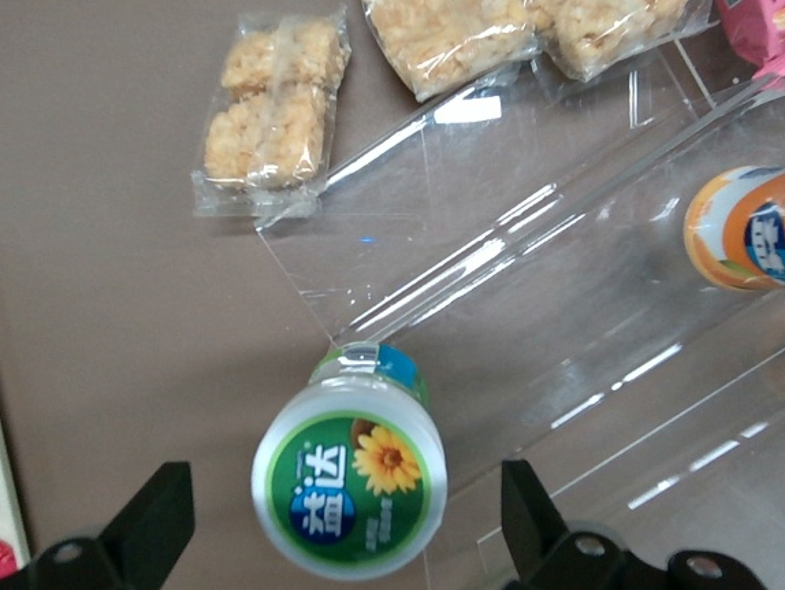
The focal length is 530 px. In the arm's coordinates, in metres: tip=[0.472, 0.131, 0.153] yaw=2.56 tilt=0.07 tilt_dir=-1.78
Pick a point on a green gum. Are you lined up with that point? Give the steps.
Green gum: at (348, 478)
Where the gripper would land: (351, 466)
Offset right in the image: about 0.000 m
Offset up in the image: about 0.001 m
Image right, in the arm's axes = (cos(yaw), sin(yaw)) = (cos(2.56), sin(2.56)) = (-0.836, 0.549)
Image up, in the arm's axes = (-sin(yaw), cos(yaw)) = (-0.549, -0.836)
Move = offset right * image right + offset up * image up = 0.000 * (-0.836, 0.549) + 0.001 * (-0.549, -0.836) = (-0.001, -0.001) m
Target = tip + move = (0.472, 0.131) + (-0.001, -0.001) = (0.471, 0.130) m
Length of the move = sqrt((-0.001)^2 + (-0.001)^2) = 0.001 m
Lined up (within 0.02 m)? 0.001 < 0.02, so yes
